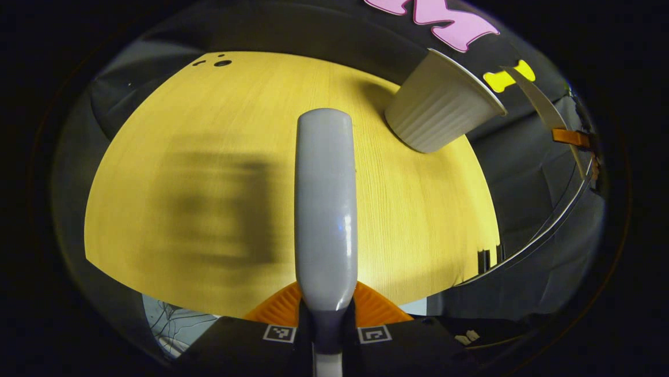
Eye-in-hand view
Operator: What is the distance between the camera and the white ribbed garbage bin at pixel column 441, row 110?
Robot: 11.0 in
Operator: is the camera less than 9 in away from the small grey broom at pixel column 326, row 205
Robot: Yes
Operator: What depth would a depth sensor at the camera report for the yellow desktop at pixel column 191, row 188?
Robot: 7.8 in
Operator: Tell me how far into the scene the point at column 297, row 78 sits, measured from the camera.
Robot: 15.0 in
